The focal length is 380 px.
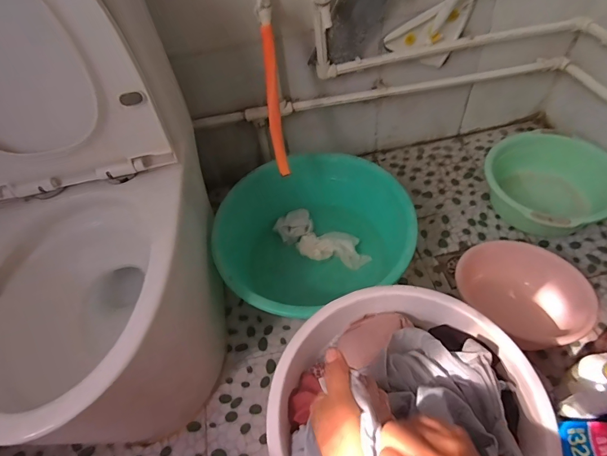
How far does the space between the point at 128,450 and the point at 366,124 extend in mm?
979

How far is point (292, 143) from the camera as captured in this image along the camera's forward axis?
1108 mm

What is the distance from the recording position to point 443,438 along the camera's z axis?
292 mm

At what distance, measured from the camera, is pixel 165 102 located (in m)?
0.686

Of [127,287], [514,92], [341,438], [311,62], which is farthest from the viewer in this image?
[514,92]

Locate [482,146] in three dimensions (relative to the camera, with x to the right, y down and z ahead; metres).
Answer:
(0.543, -0.248, 1.128)

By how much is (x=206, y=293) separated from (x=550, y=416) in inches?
25.58

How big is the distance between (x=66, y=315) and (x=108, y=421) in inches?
8.11

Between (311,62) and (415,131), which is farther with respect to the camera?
(415,131)

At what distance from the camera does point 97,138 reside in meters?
0.643

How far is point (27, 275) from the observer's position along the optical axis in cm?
67.5

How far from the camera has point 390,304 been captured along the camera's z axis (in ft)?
1.925

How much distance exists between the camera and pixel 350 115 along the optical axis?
106.3 centimetres

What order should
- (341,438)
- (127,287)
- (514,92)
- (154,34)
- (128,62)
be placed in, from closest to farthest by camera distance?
(341,438), (128,62), (154,34), (127,287), (514,92)

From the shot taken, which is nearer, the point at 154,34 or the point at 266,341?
the point at 154,34

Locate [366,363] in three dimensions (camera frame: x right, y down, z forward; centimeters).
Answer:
(7.9, 16.9, 46.4)

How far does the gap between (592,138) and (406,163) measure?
1.600ft

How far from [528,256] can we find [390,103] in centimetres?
53.5

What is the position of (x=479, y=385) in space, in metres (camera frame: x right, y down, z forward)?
(0.200, 0.179, 0.421)

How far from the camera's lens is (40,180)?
67.7 cm

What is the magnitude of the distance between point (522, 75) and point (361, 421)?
108.3 centimetres

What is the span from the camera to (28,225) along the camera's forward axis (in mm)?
700

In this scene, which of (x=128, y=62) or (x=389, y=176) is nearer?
(x=128, y=62)
